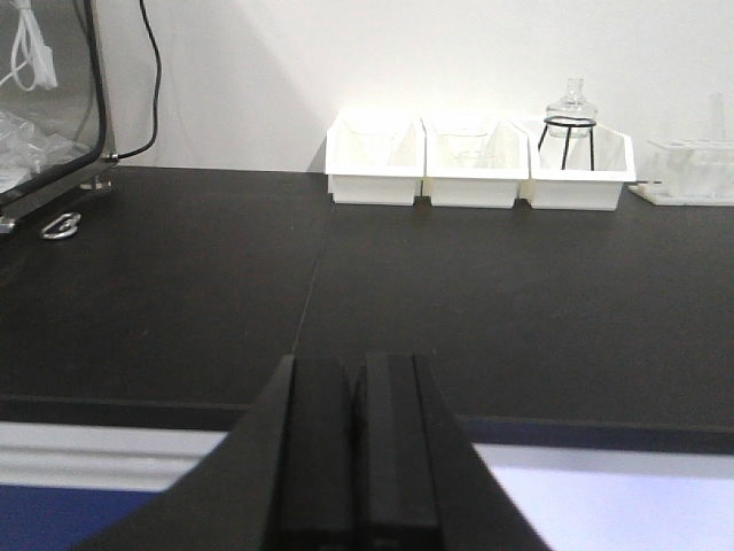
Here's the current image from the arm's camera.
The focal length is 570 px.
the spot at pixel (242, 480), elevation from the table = 21.0 cm
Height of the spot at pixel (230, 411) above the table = 0.0 cm
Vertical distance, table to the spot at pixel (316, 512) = 20.6 cm
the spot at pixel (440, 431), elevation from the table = 20.7 cm
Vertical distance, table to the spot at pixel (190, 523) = 21.1 cm
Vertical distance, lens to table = 26.7 cm
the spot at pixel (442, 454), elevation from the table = 20.8 cm
